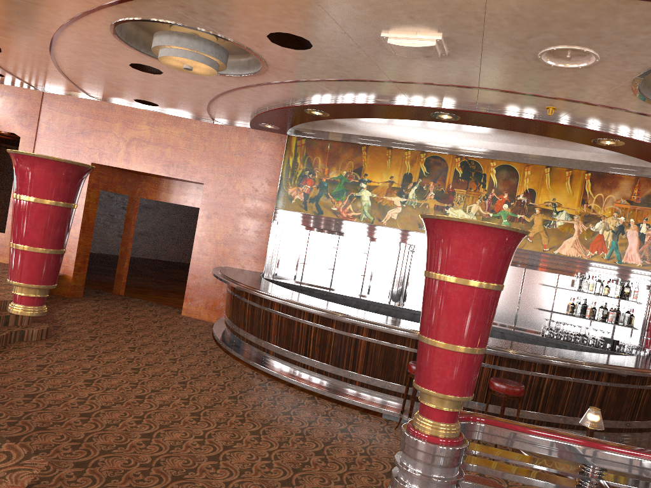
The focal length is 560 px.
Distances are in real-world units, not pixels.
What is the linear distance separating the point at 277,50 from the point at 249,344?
400 centimetres

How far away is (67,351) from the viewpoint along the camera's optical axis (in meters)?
6.70

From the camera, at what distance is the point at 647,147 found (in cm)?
647

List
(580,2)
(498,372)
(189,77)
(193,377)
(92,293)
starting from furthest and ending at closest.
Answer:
1. (92,293)
2. (189,77)
3. (193,377)
4. (498,372)
5. (580,2)

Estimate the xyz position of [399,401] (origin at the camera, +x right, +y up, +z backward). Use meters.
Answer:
(0.85, -1.71, -6.44)

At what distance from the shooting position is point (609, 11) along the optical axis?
357 centimetres

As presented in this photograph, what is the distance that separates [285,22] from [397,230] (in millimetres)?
5096

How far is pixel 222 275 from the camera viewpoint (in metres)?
8.52

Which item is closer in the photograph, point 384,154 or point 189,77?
point 189,77

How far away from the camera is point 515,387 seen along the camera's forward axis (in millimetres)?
5549

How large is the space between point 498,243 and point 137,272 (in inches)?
597

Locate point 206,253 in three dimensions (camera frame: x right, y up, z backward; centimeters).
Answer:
(-217, -3, -1024)

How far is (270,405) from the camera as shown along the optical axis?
19.8 ft

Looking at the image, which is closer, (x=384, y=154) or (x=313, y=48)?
(x=313, y=48)

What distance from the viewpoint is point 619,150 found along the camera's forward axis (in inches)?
270

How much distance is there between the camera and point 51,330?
7.55m

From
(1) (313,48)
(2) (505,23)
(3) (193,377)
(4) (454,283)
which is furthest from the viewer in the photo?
(3) (193,377)

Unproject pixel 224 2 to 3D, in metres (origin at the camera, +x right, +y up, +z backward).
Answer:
(-0.81, 2.02, -4.55)

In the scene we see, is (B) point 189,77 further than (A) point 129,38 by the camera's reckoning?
Yes

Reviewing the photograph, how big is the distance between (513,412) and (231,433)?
3.15 meters

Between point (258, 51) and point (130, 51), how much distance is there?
1.84 metres

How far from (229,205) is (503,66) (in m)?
6.21

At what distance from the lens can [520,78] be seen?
5114mm
